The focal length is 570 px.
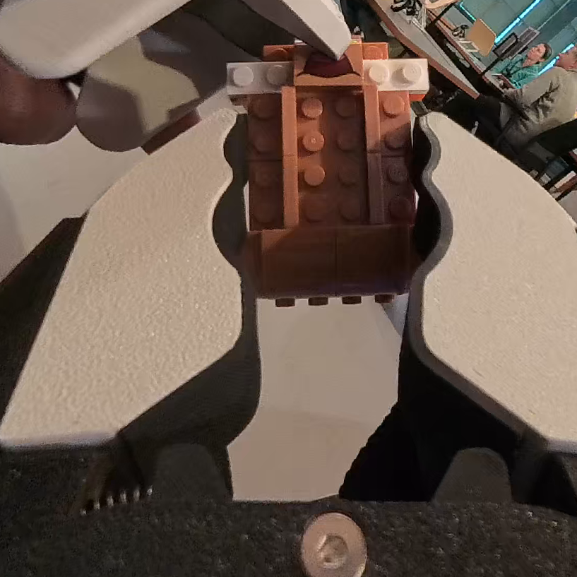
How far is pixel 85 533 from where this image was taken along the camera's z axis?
2.31 inches

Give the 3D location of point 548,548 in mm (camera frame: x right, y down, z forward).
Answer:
(23, 22, 55)

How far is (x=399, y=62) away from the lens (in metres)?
0.126

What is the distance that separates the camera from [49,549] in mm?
58

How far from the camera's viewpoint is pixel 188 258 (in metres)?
0.088

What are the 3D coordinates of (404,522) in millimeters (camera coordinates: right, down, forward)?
(11, 20, 58)

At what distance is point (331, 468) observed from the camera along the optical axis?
0.284 metres

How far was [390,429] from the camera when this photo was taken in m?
0.236

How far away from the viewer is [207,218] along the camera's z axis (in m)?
0.094

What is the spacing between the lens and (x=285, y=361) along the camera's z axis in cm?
30.5

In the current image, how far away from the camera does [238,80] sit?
0.129 m
